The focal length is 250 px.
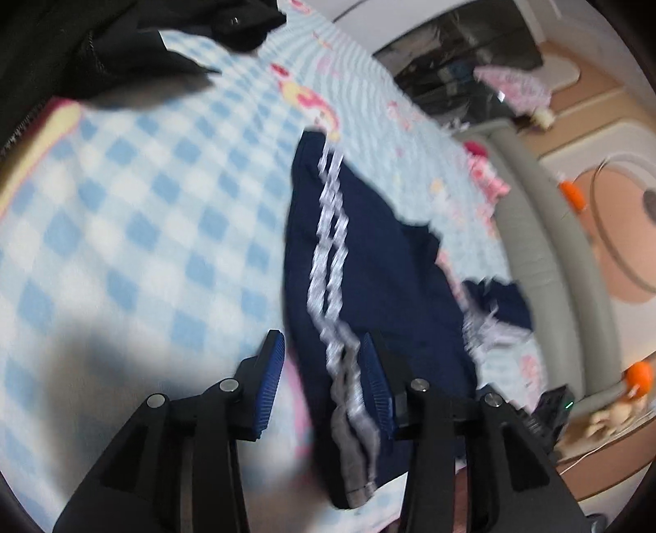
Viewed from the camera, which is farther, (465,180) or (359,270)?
(465,180)

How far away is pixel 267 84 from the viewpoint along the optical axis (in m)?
0.205

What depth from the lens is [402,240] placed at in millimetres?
275

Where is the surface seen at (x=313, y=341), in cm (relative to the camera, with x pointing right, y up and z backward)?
(-0.4, -3.6, -12.9)

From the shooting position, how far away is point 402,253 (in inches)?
10.22

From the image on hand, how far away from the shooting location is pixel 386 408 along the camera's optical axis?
74mm

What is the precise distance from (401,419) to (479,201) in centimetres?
97.0

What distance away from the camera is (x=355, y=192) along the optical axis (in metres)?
0.224

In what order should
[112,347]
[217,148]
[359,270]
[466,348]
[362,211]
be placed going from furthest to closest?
[466,348]
[362,211]
[359,270]
[217,148]
[112,347]

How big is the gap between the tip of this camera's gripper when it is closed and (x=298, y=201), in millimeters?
91

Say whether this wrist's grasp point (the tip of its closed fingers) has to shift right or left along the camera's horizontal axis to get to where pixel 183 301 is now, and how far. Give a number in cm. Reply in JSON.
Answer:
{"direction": "left", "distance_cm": 5.6}

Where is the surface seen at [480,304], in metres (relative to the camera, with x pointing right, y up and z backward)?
(0.302, -0.062, -0.412)

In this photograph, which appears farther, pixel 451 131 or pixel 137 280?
pixel 451 131

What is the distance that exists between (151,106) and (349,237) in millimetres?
169

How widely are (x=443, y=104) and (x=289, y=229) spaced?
2301mm

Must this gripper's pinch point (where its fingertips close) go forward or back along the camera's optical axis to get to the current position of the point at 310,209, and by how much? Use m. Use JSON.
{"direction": "forward", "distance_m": 0.039}

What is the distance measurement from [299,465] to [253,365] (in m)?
0.059

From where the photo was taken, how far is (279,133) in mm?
187

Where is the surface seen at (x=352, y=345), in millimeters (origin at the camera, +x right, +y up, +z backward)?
(18, -44, -146)

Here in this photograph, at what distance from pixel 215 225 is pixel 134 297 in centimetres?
5.5

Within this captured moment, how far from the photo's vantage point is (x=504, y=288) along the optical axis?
1.460 ft

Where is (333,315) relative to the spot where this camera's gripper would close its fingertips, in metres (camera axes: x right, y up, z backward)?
(0.007, 0.009, -0.020)

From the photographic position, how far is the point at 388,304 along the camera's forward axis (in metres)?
0.203

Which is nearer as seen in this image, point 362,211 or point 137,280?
point 137,280

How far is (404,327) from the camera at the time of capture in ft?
0.685

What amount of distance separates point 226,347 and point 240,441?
0.041 m

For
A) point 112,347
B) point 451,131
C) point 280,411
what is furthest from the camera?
point 451,131
